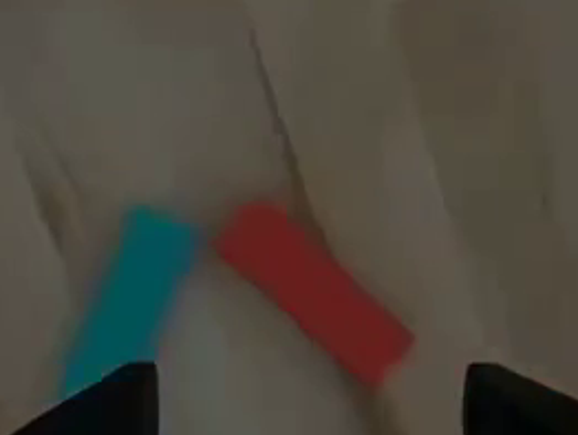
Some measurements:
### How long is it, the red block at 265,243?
77 mm

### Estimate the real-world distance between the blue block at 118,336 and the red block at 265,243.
60 mm

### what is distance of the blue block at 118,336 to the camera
250 mm

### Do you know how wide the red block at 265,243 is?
25 mm

